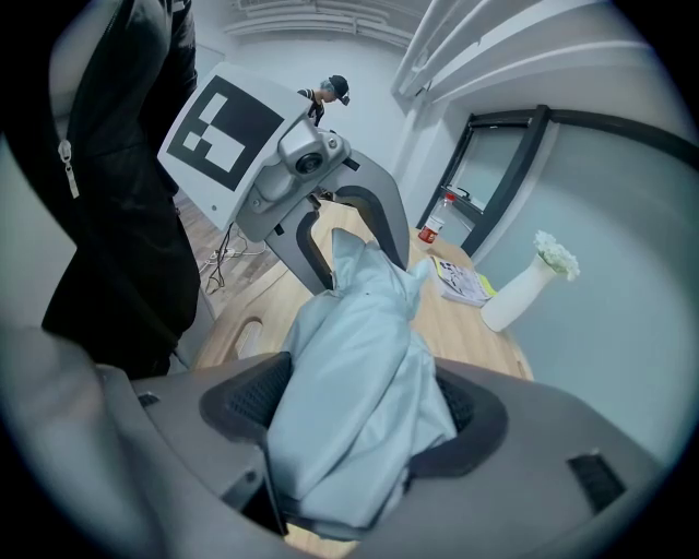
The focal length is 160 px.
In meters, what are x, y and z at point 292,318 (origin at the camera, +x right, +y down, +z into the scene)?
(-0.095, 0.071, 0.253)

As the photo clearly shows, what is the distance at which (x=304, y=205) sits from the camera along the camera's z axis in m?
0.119

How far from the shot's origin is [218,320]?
20.8 centimetres

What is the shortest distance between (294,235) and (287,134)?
2.84 inches

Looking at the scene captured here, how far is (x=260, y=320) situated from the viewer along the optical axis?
23.4cm

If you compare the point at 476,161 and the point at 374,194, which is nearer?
the point at 374,194

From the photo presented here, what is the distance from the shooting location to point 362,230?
537 millimetres

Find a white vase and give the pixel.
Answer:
(524, 289)

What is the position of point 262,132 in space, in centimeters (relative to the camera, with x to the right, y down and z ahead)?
(-5.1, -8.4, 7.0)

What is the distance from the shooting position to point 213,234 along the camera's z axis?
1.298 meters

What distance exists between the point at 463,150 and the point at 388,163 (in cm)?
106.7

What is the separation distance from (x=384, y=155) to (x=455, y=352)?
7.907 feet

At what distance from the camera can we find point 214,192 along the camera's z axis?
78mm

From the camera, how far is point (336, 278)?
11.6 cm

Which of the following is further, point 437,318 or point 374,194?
point 437,318

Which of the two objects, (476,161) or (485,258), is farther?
(476,161)

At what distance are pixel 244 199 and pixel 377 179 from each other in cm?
9.8

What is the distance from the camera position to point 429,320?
0.325 meters
